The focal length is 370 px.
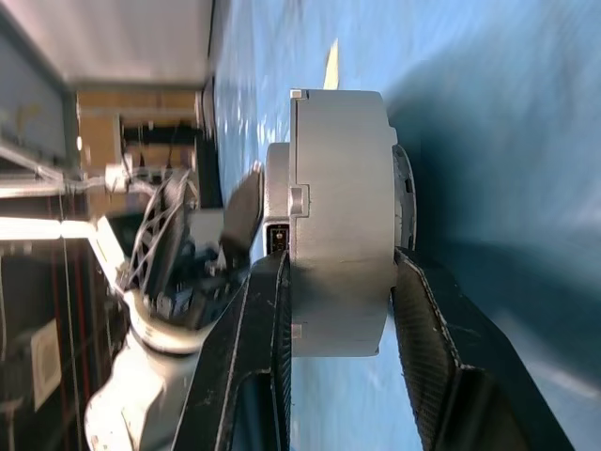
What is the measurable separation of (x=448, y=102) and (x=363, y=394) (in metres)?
0.133

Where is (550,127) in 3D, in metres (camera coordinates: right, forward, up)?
(0.054, 0.077, 0.021)

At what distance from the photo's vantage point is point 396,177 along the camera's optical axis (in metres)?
0.101

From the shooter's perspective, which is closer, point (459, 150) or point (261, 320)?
point (261, 320)

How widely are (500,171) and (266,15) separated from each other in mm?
293

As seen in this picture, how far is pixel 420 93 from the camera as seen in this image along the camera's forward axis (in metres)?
0.120

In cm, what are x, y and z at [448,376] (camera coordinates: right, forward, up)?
(2.5, 6.1, -2.5)

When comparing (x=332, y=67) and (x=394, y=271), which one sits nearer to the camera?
(x=394, y=271)

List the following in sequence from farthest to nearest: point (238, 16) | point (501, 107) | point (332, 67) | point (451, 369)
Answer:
point (238, 16), point (332, 67), point (501, 107), point (451, 369)

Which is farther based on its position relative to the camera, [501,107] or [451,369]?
[501,107]

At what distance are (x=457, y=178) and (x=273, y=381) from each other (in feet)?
0.253

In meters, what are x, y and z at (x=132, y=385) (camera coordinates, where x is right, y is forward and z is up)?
(-0.111, 0.251, -0.108)

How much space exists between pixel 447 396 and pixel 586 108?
6.1 centimetres

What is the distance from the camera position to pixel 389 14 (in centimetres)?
13.5

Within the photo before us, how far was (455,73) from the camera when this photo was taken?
0.340 feet

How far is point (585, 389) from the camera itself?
0.074 m

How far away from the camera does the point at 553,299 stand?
7.8 cm

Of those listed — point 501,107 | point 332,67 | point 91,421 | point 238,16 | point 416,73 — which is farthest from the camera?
point 238,16

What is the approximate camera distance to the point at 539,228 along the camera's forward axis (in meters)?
0.081

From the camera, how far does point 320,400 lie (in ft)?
0.781

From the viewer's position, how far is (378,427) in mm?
159

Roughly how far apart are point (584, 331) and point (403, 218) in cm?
4.7
